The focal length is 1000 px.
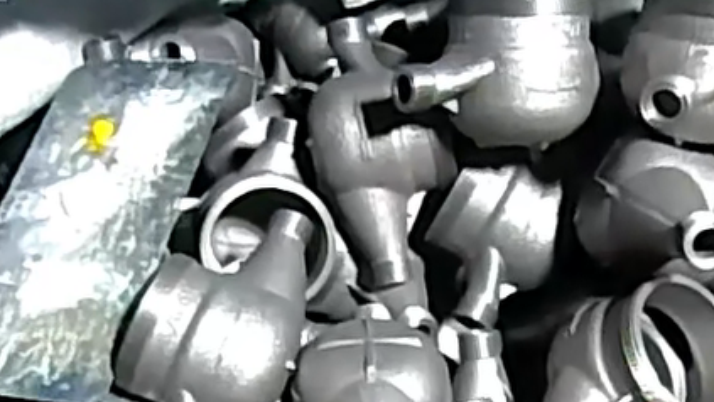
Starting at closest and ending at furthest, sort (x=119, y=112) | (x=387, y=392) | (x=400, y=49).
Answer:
(x=387, y=392)
(x=119, y=112)
(x=400, y=49)

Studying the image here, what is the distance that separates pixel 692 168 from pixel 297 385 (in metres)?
0.238

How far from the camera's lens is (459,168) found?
58.6cm

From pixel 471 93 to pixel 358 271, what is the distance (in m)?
0.149

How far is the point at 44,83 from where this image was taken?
0.654 meters

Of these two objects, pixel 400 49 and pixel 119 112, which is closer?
pixel 119 112

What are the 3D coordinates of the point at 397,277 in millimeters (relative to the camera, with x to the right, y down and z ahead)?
(24, 46, 593)

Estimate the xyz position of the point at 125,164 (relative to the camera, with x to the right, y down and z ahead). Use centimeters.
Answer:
(-14.0, -2.2, 60.5)

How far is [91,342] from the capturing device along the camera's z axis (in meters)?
0.530

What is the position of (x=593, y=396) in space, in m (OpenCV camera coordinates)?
(0.120, 0.099, 0.502)

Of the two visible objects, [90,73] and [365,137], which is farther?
[90,73]

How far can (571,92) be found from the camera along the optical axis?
0.522m

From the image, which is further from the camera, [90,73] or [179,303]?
[90,73]

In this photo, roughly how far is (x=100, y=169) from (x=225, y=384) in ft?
0.586

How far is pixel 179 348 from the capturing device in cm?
50.2

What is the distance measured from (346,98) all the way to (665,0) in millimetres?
183

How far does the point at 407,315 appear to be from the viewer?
589 mm

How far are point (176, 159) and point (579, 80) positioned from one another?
24.0cm

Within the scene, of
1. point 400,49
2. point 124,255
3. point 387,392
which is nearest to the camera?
point 387,392

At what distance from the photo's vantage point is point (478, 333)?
1.898 feet

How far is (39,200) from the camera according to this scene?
0.603 metres

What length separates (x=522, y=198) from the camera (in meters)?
0.585

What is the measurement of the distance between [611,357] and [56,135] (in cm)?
36.6
